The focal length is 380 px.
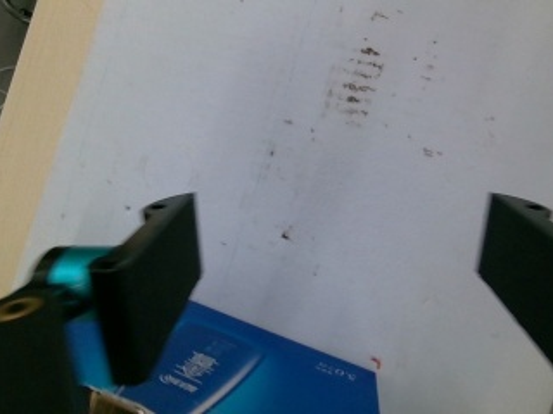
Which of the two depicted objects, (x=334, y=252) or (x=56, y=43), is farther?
(x=56, y=43)

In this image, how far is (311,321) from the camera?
0.33 m

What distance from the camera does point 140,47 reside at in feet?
1.22

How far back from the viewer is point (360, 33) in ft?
1.08

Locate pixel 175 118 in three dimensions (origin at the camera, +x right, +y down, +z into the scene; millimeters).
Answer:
(-95, -84, 362)

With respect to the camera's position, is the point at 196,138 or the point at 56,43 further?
the point at 56,43

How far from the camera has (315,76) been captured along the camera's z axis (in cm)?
33.5

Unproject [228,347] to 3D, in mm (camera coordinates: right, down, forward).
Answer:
(-34, 103, 278)

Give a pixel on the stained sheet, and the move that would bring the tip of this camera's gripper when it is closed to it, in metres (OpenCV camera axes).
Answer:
(389, 130), offset (0.080, -0.074, 0.209)

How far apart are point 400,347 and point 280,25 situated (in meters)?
0.31

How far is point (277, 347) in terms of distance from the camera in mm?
306

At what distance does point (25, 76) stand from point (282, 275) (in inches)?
13.53

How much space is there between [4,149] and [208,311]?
285 millimetres

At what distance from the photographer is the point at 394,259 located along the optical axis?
1.038ft

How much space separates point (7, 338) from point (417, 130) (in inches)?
12.46

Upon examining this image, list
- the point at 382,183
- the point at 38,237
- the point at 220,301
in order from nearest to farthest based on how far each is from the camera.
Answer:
the point at 382,183 → the point at 220,301 → the point at 38,237

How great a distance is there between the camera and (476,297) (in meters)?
0.30

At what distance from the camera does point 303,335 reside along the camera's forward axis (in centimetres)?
33.0

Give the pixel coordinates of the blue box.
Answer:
[242, 370]
